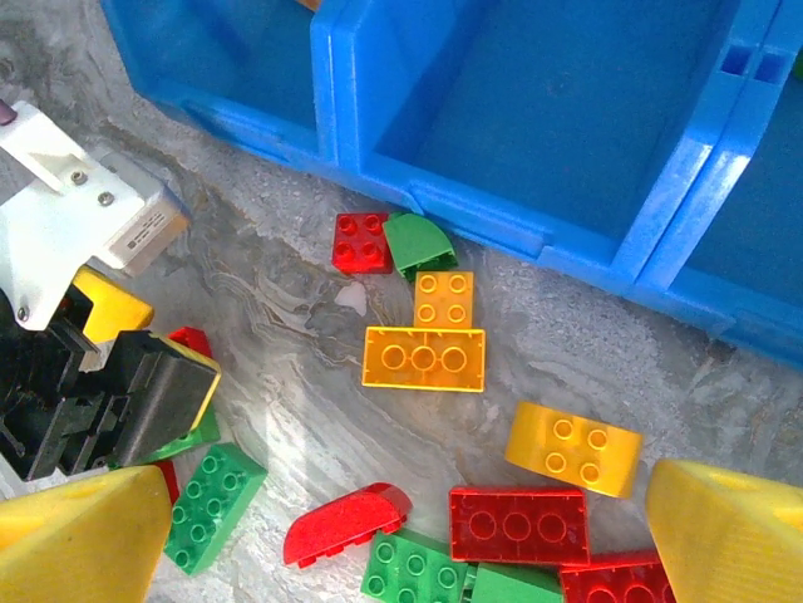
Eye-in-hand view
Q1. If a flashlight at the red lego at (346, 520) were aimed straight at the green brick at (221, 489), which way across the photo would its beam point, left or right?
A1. left

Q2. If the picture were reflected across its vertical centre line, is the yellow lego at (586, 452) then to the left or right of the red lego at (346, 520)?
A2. left

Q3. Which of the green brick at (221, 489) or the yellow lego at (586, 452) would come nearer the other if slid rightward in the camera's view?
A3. the green brick

